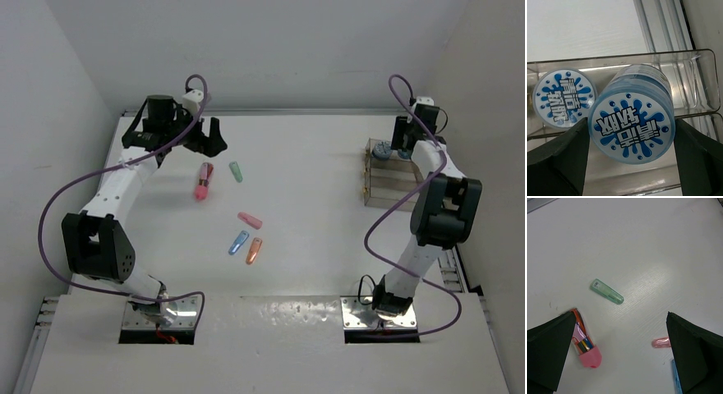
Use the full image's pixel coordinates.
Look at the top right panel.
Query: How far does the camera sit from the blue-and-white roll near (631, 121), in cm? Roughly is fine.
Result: Estimated at 13 centimeters.
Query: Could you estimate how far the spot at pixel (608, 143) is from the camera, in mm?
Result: It's about 141 millimeters away.
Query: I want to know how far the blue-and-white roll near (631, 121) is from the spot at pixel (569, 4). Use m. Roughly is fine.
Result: ~0.22 meters
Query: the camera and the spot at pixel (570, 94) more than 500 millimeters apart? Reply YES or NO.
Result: NO.
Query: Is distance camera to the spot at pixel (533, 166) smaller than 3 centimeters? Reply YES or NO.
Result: NO.
